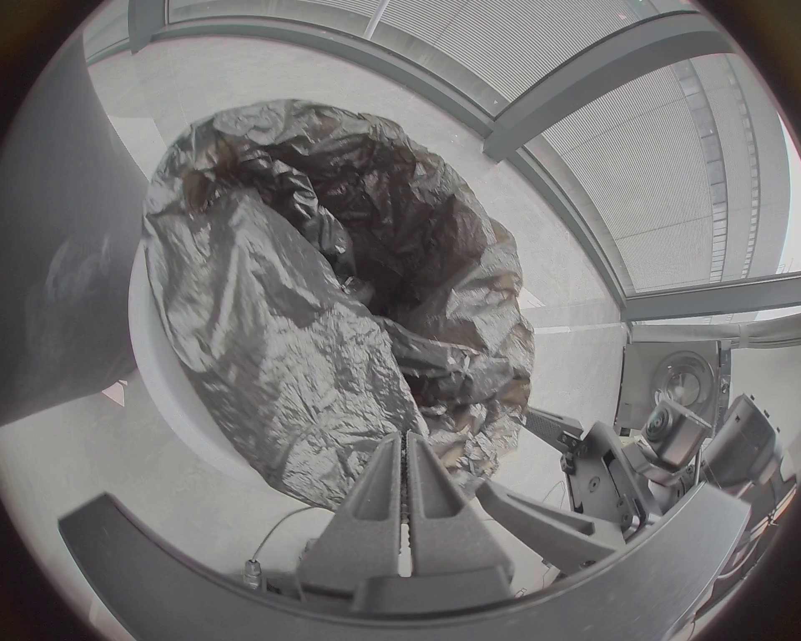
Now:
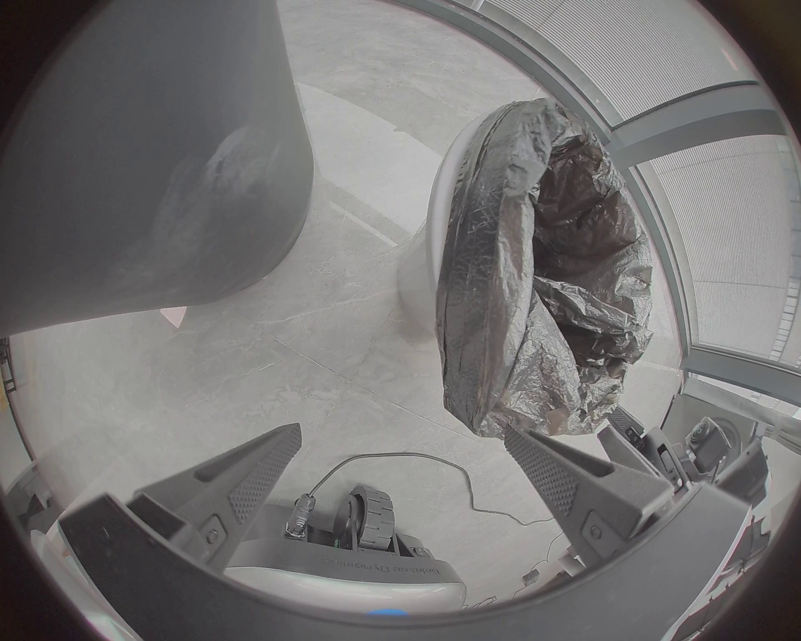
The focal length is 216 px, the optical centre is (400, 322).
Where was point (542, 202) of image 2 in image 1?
[369, 209]
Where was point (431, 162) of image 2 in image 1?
hidden
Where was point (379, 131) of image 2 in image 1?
hidden
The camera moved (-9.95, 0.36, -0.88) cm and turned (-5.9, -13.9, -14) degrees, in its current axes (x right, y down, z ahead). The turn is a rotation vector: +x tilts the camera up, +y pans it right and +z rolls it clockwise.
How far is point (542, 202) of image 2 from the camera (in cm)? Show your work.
Match in image 1: (369, 209)
Lens distortion: too large to triangulate
Depth by eye ~ 17.1 cm
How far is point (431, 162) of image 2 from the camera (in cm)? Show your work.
Match in image 1: hidden, so can't triangulate
Depth by eye ~ 31.7 cm
